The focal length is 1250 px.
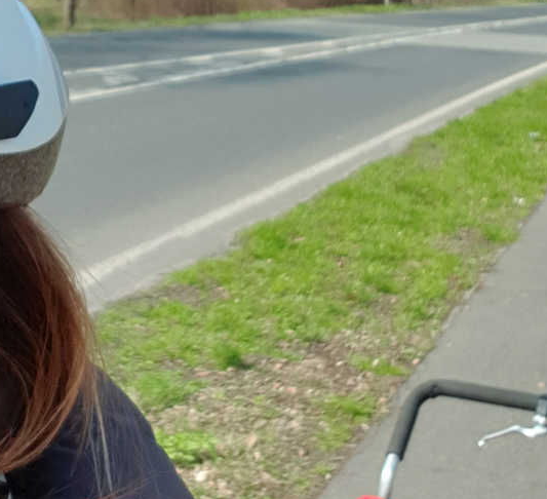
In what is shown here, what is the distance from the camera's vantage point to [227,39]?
24.5m

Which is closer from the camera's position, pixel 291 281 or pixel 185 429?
pixel 185 429

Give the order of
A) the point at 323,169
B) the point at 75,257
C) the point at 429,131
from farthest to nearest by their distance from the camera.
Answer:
the point at 429,131 → the point at 323,169 → the point at 75,257

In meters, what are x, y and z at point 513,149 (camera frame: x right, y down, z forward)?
(2.31, -0.95, 12.36)

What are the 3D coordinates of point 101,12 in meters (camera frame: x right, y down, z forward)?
(-5.10, -6.95, 37.27)

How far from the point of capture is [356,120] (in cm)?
1419

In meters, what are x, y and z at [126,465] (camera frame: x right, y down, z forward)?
(-0.15, 0.23, 1.30)

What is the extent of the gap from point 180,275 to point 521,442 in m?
2.46

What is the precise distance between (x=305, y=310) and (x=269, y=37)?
64.9 ft

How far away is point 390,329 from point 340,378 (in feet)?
2.97

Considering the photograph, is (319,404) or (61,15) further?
(61,15)

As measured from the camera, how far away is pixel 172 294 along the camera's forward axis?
260 inches

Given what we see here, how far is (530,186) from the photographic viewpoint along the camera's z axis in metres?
10.7

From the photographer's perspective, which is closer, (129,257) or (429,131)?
(129,257)

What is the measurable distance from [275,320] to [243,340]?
0.43m

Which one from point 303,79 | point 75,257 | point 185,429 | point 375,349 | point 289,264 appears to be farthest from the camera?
point 303,79

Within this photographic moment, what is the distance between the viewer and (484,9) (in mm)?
45158

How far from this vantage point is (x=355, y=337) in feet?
20.4

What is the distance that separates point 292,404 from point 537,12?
132ft

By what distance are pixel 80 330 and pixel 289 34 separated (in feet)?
85.0

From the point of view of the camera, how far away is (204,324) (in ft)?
19.7

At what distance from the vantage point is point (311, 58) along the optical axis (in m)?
21.4

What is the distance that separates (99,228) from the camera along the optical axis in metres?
8.10
